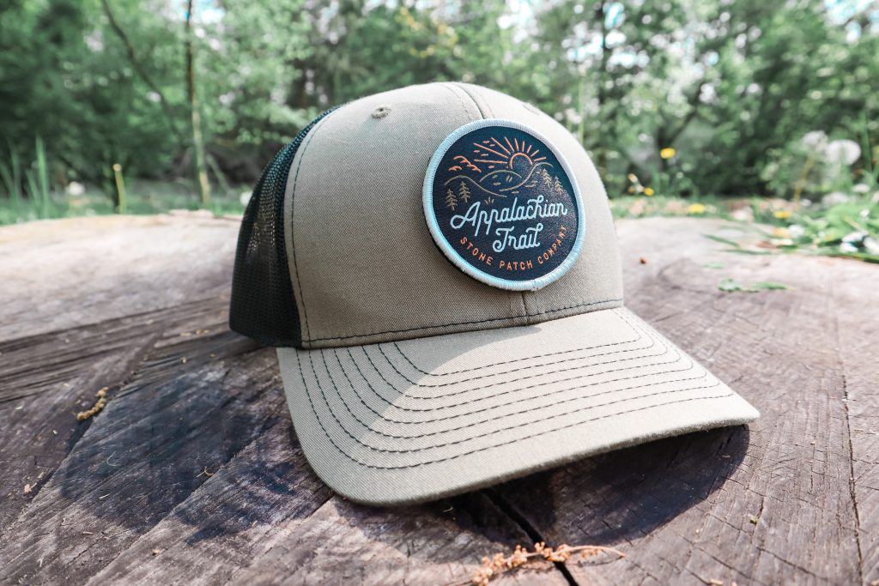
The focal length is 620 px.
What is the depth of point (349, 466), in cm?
22.8
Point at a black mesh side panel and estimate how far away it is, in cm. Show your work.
Pixel: (267, 259)
Edge pixels: (260, 341), (304, 127)
Size in the image = sqrt((304 - 260)**2 + (341 - 127)**2) = 218 px
Physical size ~ 10.9 cm
Distance from the camera = focal length * physical size / size in the image = 620 * 10.9 / 218 = 31.0 cm
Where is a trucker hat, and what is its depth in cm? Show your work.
Pixel: (453, 298)
Edge pixels: (264, 171), (748, 421)
Size in the image = sqrt((748 - 264)**2 + (421 - 171)**2) = 545 px
Physical size ~ 23.8 cm
Distance from the camera = focal length * physical size / size in the image = 620 * 23.8 / 545 = 27.1 cm
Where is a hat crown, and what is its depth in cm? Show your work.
Pixel: (392, 235)
Edge pixels: (284, 212), (616, 246)
Size in the image = sqrt((616 - 284)**2 + (246 - 212)**2) = 334 px
Physical size ~ 15.1 cm
Distance from the camera = focal length * physical size / size in the image = 620 * 15.1 / 334 = 28.0 cm
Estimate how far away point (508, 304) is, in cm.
27.4
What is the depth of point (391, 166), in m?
0.279
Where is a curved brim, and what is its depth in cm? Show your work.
Pixel: (492, 402)
Edge pixels: (295, 424), (756, 409)
Size in the image = sqrt((756 - 295)**2 + (424 - 409)**2) = 461 px
Physical size ~ 17.7 cm
Distance from the camera = focal length * physical size / size in the image = 620 * 17.7 / 461 = 23.8 cm
